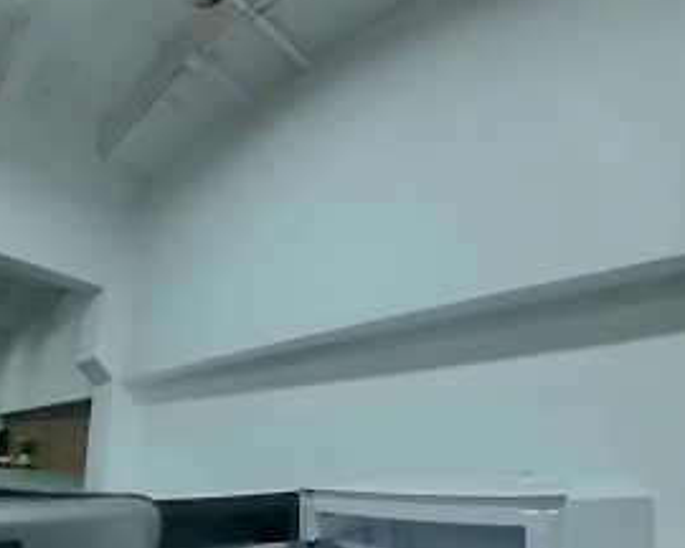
> Less than 80 cm between the lens and the microwave @ [495, 536]?
yep
> Please report the distance between the lens and point [267, 404]. (Unit: cm)
152
> Which is the closer of the two, point [130, 351] or point [452, 194]?
point [452, 194]
> depth from camera for point [516, 293]
(Unit: cm)
102
